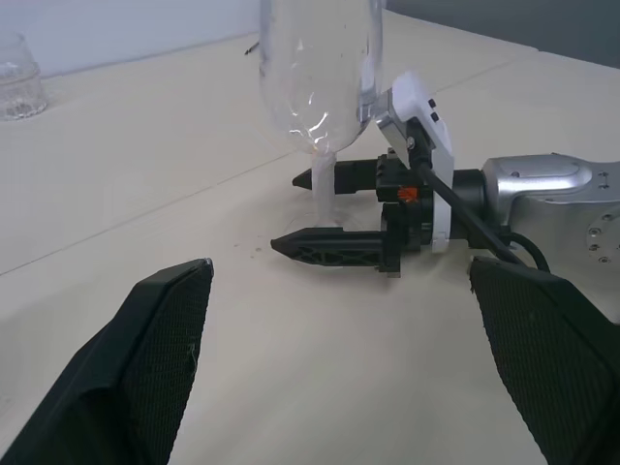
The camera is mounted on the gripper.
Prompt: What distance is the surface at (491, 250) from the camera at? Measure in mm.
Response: 198 millimeters.

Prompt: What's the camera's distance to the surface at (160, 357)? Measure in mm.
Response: 69 millimeters.

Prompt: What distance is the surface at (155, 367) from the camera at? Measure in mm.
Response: 67 millimeters.

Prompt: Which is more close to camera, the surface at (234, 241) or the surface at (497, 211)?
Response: The surface at (497, 211).

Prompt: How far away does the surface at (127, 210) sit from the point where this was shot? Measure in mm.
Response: 332 millimeters.

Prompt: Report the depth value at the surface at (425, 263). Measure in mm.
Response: 275 millimeters.

